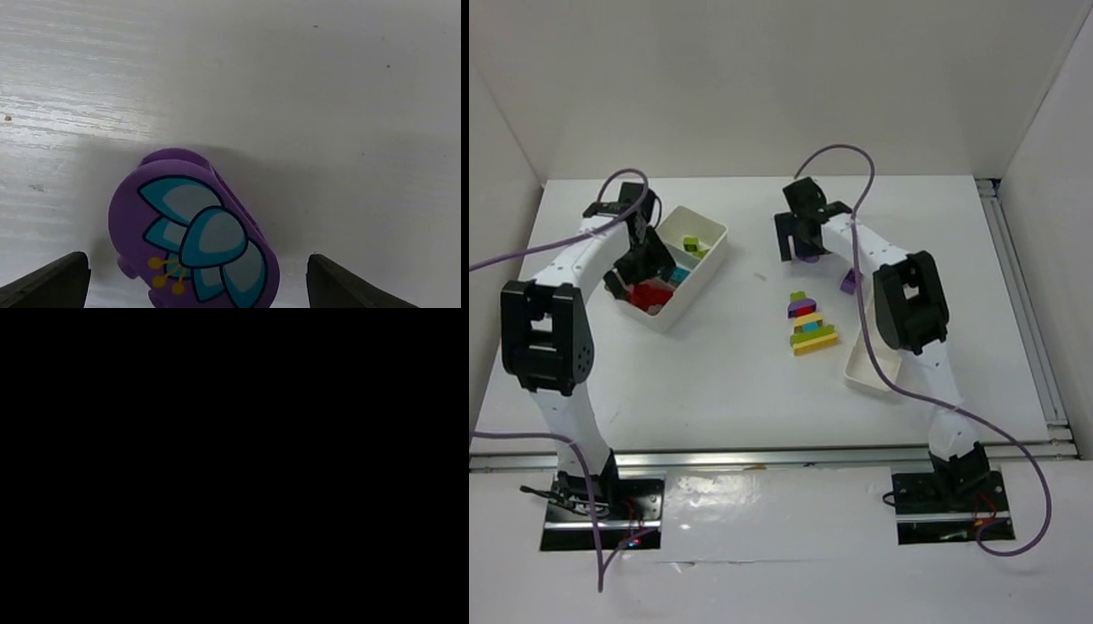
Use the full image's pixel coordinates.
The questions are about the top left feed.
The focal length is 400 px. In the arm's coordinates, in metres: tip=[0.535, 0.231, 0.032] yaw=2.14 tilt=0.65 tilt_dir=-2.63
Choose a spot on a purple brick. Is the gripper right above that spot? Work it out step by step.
Purple brick: pixel (194, 239)
Where the gripper would land: (195, 262)
Gap right in the image ≈ -0.001 m
Gap up in the image ≈ 0.016 m
Image right, in the arm's axes = (cos(yaw), sin(yaw)) = (cos(2.14), sin(2.14)) = (-0.539, 0.842)
Image up, in the arm's axes = (-sin(yaw), cos(yaw)) = (-0.842, -0.539)
Move = gap right × image right + gap up × image up = -0.001 × (-0.539, 0.842) + 0.016 × (-0.842, -0.539) = (-0.013, -0.009) m
Goal = tip + move = (0.535, 0.231) + (-0.013, -0.009) = (0.522, 0.222) m
Distance to move = √((-0.013)² + (-0.009)²) = 0.016 m
Lined up (within 0.02 m)? 0.016 < 0.02, so yes
